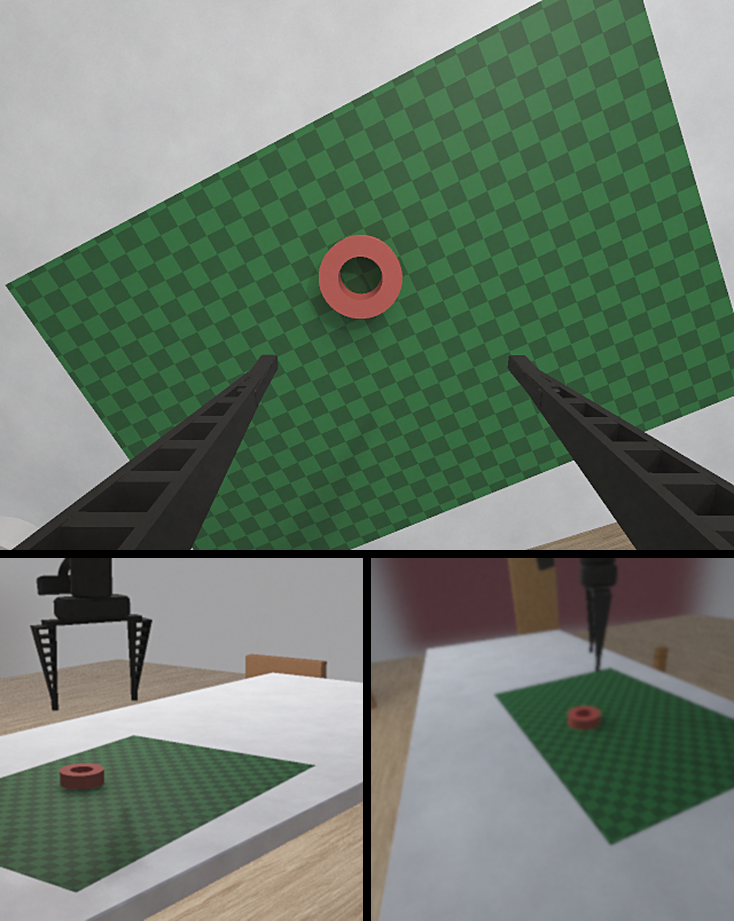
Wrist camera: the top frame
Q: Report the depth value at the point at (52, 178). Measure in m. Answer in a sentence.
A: Measured from the camera, the point at (52, 178) is 0.241 meters away.
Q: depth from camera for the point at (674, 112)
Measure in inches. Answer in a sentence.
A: The point at (674, 112) appears at a camera distance of 9.1 inches.
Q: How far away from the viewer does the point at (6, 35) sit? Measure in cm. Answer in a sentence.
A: Along the camera's viewing axis, the point at (6, 35) is 22.4 centimeters out.
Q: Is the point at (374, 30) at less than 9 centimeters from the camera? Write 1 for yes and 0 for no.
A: 0
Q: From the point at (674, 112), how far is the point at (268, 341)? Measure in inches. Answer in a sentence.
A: The distance of the point at (674, 112) from the point at (268, 341) is about 13.5 inches.
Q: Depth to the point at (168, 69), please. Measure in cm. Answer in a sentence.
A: The camera sees the point at (168, 69) at a depth of 22.7 centimeters.
